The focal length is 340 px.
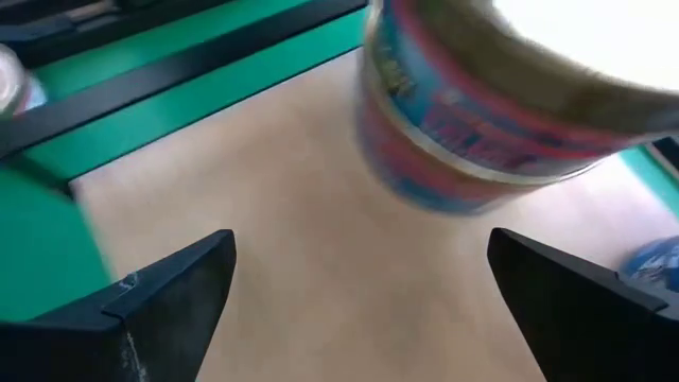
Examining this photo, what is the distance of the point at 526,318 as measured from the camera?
0.091m

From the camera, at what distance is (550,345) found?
0.082 m

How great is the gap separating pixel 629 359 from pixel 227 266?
3.66 inches

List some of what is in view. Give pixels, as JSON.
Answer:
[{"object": "red-label tin", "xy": [499, 106]}]

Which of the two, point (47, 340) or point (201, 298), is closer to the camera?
point (47, 340)

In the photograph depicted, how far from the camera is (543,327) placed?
8.4 cm

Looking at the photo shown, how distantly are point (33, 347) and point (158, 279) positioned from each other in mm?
29

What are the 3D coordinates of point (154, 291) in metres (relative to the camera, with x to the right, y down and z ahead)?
(-0.036, 0.019, 0.067)

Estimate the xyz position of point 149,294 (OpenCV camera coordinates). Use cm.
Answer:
(-3.6, 2.0, 6.5)

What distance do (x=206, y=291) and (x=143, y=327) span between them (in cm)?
2.4

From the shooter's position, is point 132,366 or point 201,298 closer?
point 132,366

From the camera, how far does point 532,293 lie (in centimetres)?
8.8

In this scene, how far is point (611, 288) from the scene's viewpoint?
0.068 meters

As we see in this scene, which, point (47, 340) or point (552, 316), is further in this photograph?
point (552, 316)

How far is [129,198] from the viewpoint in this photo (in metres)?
0.154

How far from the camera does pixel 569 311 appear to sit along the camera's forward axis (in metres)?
0.076

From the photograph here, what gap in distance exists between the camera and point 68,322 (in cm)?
5.6

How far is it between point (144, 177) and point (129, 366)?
11.9 cm
